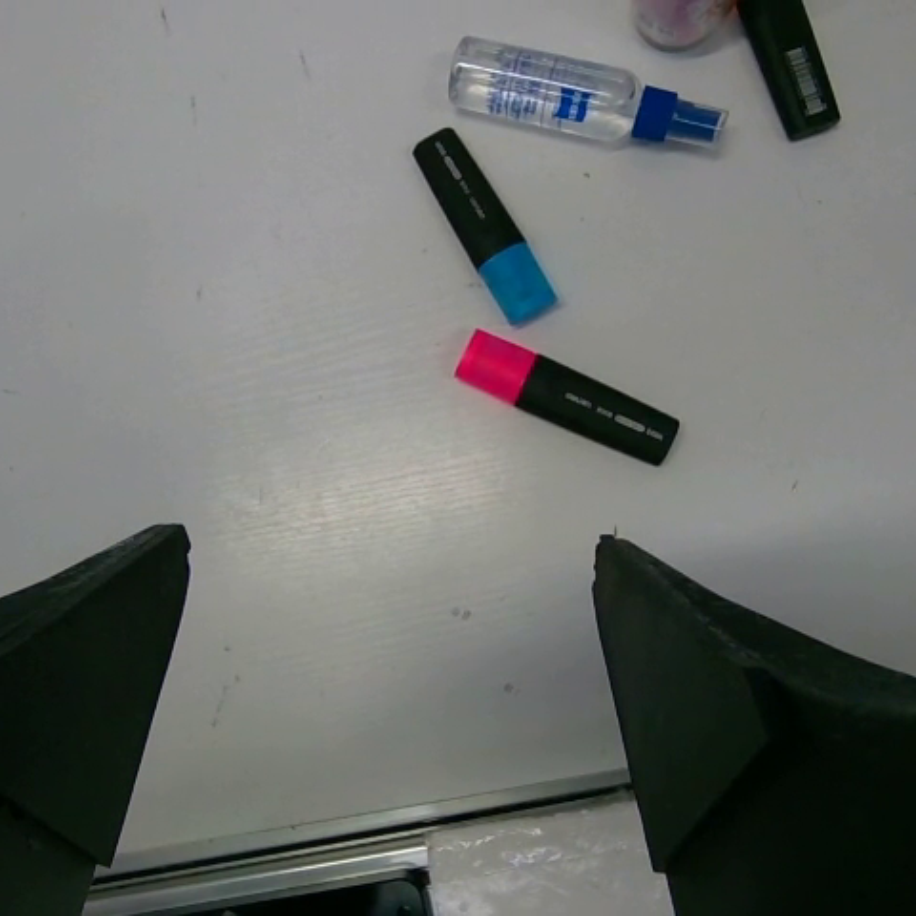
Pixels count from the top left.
Prompt: Along the approach direction, how far is the pink-capped highlighter at [499, 367] past the fingertips?
A. 7 inches B. 19 inches C. 12 inches
Response: A.

Prompt: Are the gripper and the blue-capped highlighter at [474, 208] aligned to within 1.8 inches?
A. No B. Yes
Response: A.

Prompt: gripper pushed 20 inches where it points... still short of the blue-capped highlighter at [474, 208]?
A. No B. Yes
Response: A.

